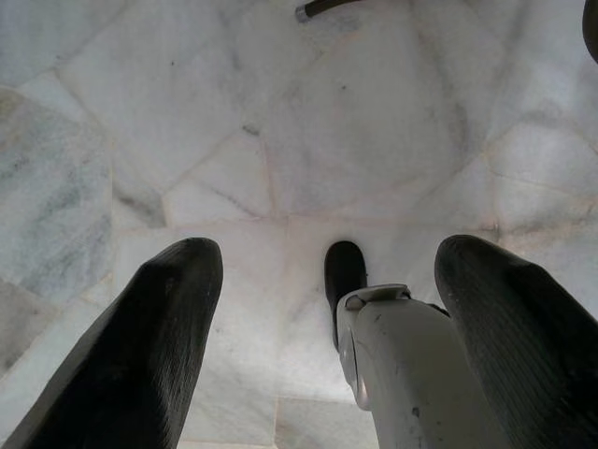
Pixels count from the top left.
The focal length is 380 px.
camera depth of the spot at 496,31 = 660 mm.
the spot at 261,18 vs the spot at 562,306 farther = The spot at 261,18.
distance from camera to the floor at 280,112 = 675 mm.
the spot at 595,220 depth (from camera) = 647 mm.
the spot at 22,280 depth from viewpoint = 704 mm.
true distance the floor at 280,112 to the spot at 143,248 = 350 mm.
